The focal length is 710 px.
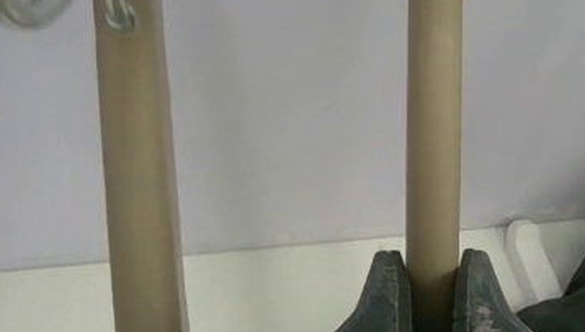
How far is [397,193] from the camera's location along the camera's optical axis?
0.605 meters

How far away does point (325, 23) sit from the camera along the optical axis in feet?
1.401

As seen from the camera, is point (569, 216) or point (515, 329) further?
point (569, 216)

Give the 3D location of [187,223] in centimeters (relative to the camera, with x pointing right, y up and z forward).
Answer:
(-7.9, -4.5, 58.4)

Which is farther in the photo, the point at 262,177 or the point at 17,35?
the point at 262,177

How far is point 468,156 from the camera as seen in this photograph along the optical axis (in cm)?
57.6

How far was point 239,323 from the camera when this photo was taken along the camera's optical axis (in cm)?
59.7

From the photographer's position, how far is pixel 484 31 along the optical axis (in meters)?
0.452

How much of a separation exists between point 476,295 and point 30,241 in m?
0.517

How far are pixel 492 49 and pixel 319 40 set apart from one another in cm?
12.2

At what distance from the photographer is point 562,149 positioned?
590mm

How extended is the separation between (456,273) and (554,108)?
459mm

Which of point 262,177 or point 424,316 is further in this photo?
point 262,177

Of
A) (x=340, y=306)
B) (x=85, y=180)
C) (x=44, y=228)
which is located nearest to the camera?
(x=85, y=180)

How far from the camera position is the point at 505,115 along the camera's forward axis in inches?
21.05

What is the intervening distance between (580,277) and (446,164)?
1.813 feet

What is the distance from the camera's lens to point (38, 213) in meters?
0.544

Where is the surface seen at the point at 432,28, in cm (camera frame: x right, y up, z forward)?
(2.4, 2.3, 11.8)

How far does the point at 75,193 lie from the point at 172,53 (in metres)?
0.155

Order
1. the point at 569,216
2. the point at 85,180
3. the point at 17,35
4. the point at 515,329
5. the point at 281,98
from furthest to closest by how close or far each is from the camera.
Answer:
the point at 569,216 > the point at 85,180 > the point at 281,98 > the point at 17,35 > the point at 515,329

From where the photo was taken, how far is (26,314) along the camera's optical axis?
58.2cm

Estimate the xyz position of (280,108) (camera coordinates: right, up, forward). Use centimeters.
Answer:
(-0.6, 3.8, 48.6)

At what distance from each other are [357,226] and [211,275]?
0.130 meters
